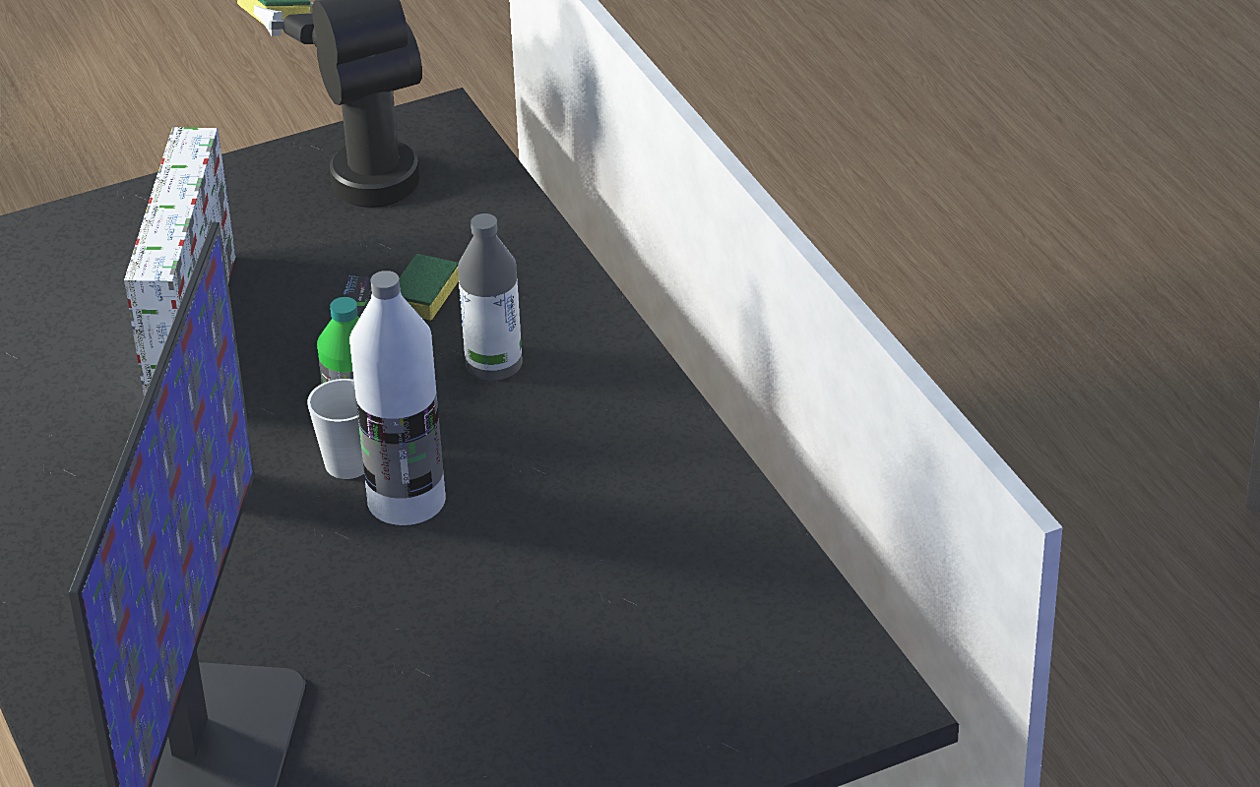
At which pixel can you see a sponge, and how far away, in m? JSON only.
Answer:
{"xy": [428, 283], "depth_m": 3.610}

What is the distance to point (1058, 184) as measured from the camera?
489.4 centimetres

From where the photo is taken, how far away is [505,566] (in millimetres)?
3261

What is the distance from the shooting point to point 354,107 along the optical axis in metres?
3.716

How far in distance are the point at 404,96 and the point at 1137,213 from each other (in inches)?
50.14

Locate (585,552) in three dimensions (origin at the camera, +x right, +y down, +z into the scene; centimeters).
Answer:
(-4.9, 17.5, 327.4)

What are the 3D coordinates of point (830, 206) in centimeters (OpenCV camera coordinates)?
(32.7, -30.6, 486.4)

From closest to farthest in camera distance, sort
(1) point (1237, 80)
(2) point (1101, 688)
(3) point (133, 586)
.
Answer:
1. (3) point (133, 586)
2. (2) point (1101, 688)
3. (1) point (1237, 80)

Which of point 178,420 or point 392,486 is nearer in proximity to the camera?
point 178,420

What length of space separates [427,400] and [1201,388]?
1653 millimetres

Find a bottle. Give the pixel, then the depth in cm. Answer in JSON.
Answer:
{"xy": [489, 304], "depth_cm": 343.8}

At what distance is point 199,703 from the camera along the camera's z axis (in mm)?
3039

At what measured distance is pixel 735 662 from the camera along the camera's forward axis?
3.136m

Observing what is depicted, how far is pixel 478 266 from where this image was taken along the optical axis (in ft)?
11.203

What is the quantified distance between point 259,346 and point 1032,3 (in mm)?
2199

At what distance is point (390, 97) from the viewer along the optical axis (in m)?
3.729

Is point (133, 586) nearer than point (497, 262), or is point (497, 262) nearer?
point (133, 586)

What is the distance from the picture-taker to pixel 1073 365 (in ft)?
14.861

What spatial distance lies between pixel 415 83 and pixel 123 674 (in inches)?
51.44
